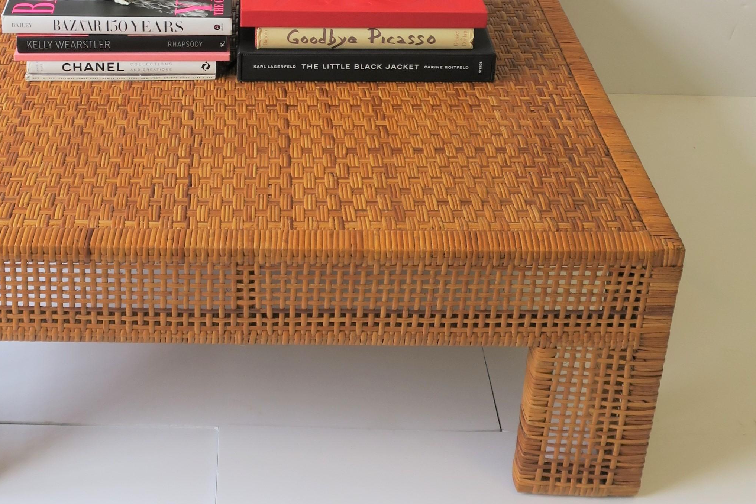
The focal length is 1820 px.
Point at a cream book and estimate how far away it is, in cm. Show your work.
Location: (360, 39)
Edge pixels: (255, 39), (470, 39)
Apparent span = 470 - 255 = 215 px
Actual span: about 30.7 cm
Depth = focal length * actual span / apparent span = 1820 * 30.7 / 215 = 259.9 cm
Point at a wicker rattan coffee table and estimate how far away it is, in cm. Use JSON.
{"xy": [245, 224], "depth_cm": 231.6}
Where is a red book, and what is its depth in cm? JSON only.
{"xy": [342, 6], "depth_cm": 258.0}
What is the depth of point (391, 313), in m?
2.361
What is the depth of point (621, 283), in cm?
231.4
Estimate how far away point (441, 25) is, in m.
2.581
